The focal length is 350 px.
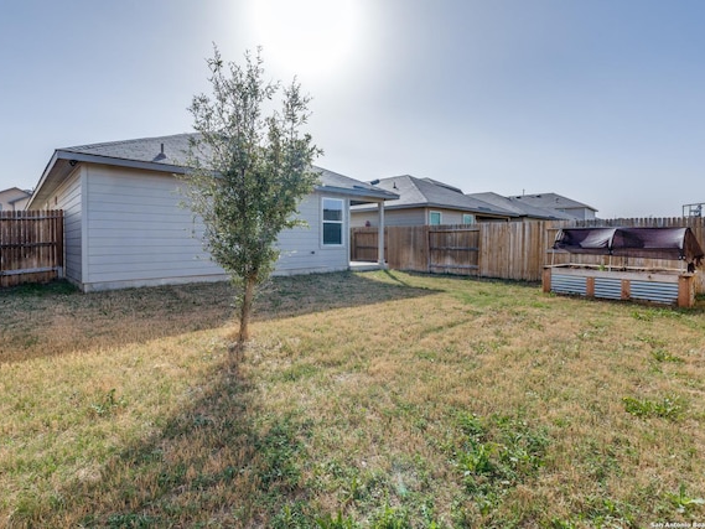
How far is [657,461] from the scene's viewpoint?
213 cm

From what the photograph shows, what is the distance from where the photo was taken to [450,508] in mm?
1803

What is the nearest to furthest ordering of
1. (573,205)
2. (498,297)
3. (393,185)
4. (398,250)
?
(498,297)
(398,250)
(393,185)
(573,205)

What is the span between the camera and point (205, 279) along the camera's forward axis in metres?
9.48

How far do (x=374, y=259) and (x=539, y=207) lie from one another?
20735 millimetres

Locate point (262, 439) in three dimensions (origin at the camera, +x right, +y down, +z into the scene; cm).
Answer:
(-62, 120, 243)

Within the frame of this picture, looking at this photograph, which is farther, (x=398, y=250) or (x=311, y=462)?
(x=398, y=250)

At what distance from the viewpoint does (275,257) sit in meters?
4.54

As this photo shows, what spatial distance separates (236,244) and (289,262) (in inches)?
260

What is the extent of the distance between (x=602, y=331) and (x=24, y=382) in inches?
278

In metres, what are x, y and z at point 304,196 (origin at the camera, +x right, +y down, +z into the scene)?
(-0.63, -0.90, 4.63)

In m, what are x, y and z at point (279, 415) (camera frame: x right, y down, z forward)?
(-0.57, 1.18, 2.75)

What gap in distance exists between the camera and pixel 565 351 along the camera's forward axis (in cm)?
427

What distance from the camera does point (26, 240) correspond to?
9.16 metres

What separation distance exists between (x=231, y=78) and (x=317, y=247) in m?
7.63

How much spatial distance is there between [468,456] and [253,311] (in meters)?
5.03

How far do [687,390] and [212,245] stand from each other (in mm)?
5145

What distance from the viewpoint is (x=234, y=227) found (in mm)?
4286

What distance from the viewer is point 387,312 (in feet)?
21.1

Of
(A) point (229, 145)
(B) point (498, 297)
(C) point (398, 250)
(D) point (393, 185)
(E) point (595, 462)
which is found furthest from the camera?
(D) point (393, 185)

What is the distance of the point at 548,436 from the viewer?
2.41 metres

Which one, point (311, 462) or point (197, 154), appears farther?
point (197, 154)

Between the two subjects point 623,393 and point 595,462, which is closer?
point 595,462
